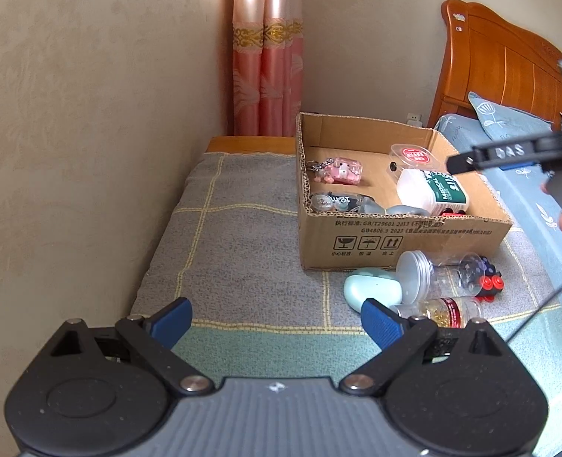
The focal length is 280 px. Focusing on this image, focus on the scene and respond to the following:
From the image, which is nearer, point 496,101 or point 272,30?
point 272,30

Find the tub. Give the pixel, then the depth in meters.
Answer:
(429, 192), 0.288 meters

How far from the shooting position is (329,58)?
106.3 centimetres

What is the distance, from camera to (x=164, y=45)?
0.894 ft

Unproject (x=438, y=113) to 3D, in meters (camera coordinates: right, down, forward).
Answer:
(0.725, -0.532, 1.068)

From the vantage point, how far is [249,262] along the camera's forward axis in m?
0.279

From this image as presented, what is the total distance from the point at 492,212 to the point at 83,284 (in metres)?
0.428

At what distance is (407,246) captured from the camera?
0.827ft

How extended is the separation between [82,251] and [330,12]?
1.245 meters

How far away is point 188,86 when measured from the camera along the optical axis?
0.380 m

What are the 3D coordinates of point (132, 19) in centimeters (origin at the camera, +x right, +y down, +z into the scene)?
(-14.4, -20.7, 18.8)

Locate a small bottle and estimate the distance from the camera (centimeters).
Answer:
(450, 311), 19.6 centimeters

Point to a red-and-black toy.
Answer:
(489, 281)

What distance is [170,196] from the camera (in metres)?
0.356

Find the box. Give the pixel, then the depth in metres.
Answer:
(403, 238), 0.244 metres

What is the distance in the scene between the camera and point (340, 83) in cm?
113.9

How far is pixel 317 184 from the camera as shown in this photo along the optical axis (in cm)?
34.7

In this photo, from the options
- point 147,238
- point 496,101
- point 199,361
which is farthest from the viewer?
point 496,101

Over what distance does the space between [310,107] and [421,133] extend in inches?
36.47

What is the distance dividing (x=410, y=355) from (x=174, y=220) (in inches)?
12.08

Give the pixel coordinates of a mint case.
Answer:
(371,289)

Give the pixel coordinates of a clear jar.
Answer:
(441, 274)

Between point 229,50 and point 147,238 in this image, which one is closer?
point 147,238
